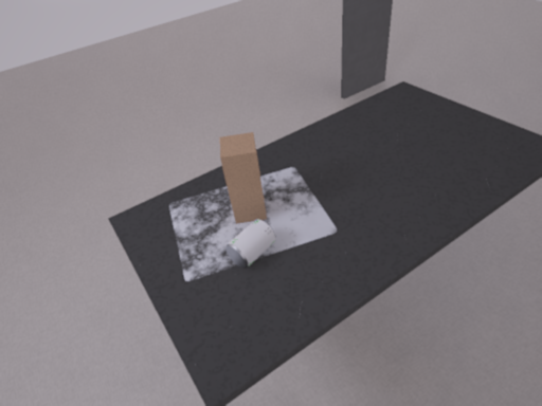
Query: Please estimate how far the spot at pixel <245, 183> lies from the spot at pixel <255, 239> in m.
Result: 0.149
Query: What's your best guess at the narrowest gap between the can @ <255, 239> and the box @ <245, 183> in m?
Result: 0.052
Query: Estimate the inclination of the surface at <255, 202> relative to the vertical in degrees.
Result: 0
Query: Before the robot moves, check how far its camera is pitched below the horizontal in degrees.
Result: 42
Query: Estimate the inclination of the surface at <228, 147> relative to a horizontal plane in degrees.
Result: 0
